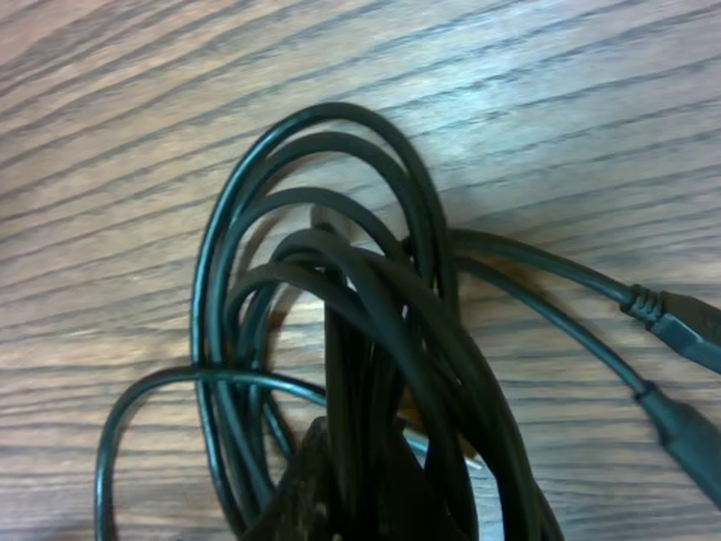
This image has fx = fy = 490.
Tell me the distance between the point at <310, 398> and the point at <556, 176>. I need it in cm. Roughly is fine.
10
What's the range from the camera to the point at <556, 176> in cm? Roughly is fine.
13
What distance separates the point at <310, 398> from the camera in cm? Roughly is fine.
15
I want to know how far the point at <143, 226> is from the camera. I need it in cm. Roughly is fine.
16
